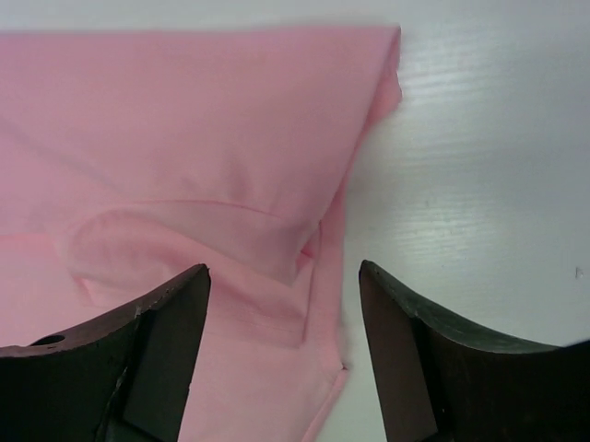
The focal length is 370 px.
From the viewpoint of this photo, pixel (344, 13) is 179 mm away.
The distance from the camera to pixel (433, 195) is 199 mm.
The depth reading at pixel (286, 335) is 239 mm.
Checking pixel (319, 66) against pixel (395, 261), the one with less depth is pixel (319, 66).
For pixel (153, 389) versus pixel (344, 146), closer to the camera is pixel (153, 389).
